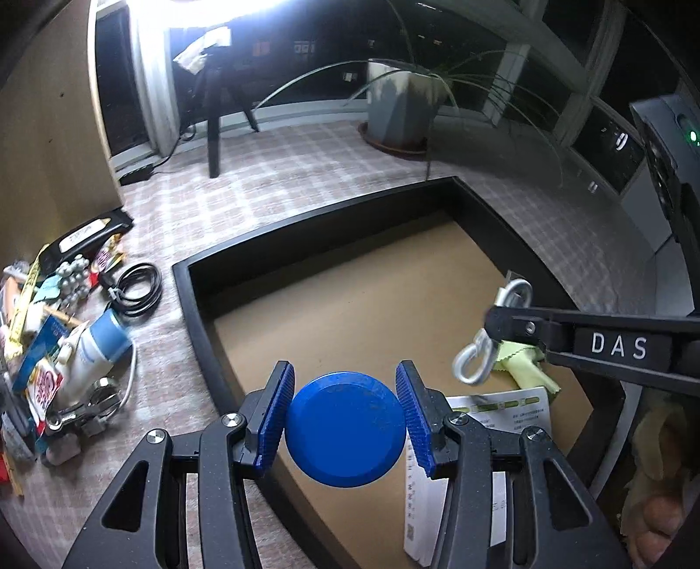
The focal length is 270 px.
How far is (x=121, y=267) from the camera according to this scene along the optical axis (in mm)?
220

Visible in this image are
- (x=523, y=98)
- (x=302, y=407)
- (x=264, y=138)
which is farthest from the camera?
(x=523, y=98)

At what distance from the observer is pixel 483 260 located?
0.29 m

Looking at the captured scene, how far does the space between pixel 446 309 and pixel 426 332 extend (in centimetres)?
3.6

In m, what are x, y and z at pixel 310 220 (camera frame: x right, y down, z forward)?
(-0.029, -0.063, 0.223)

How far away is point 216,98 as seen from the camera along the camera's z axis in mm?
256

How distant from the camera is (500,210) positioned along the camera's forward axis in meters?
0.36

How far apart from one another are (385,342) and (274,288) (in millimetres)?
106

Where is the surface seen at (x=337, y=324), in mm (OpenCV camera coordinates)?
(-7, 25, 225)

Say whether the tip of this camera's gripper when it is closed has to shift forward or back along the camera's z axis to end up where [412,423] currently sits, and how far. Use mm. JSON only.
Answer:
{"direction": "back", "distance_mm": 46}

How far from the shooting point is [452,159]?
418mm

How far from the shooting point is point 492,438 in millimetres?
68

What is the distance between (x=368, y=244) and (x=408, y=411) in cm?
20.5

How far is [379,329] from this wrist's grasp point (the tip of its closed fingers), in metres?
0.10

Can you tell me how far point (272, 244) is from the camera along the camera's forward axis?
0.22 m

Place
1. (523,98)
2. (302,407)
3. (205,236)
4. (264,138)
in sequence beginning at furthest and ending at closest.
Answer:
(523,98) > (264,138) > (205,236) > (302,407)

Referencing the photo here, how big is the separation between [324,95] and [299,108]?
0.06 metres

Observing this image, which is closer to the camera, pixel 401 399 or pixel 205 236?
pixel 401 399

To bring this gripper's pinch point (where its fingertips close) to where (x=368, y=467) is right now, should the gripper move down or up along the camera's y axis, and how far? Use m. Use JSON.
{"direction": "down", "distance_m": 0.026}

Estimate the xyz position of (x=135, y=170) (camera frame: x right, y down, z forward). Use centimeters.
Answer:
(-34.4, -20.2, 30.7)

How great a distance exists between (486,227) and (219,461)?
12.83 inches

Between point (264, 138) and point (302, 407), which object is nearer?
point (302, 407)

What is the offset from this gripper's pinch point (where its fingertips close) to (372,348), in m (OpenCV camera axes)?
(0.023, 0.009, 0.086)

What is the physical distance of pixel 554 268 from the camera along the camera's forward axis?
0.31 metres

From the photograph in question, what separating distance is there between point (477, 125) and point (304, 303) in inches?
28.21

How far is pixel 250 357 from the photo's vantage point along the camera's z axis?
0.20m

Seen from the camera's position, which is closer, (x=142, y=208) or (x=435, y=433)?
(x=435, y=433)
